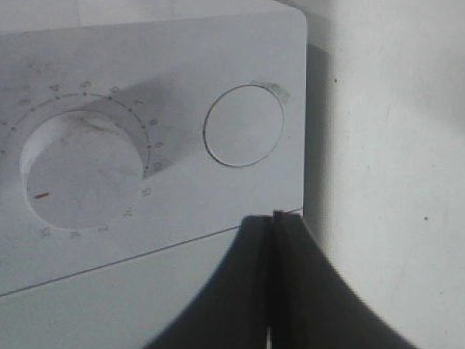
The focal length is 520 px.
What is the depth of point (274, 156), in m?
0.22
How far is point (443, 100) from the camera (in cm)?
17.2
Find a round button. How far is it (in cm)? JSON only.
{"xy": [243, 128], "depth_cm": 21.0}
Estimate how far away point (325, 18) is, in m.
0.23
